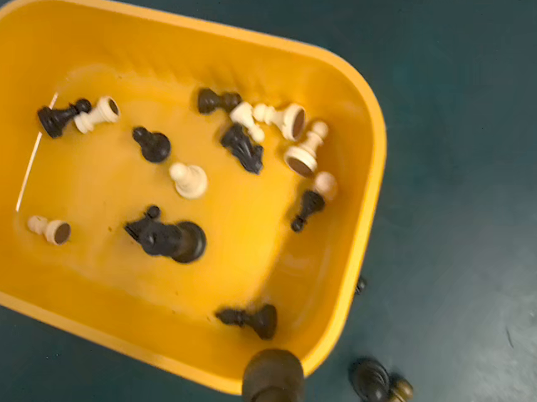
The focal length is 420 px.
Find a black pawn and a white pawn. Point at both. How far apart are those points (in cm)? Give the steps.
Black pawn: at (157, 148), depth ≈ 27.2 cm
White pawn: at (299, 155), depth ≈ 24.7 cm
Difference in the image plane ≈ 9.0 cm
Depth difference = 27.2 − 24.7 = 2.5 cm
Distance = √(difference in the image plane² + depth difference²) = √(9.0² + 2.5²) = 9.3 cm
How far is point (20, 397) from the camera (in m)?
0.277
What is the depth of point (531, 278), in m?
0.241
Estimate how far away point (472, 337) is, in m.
0.241
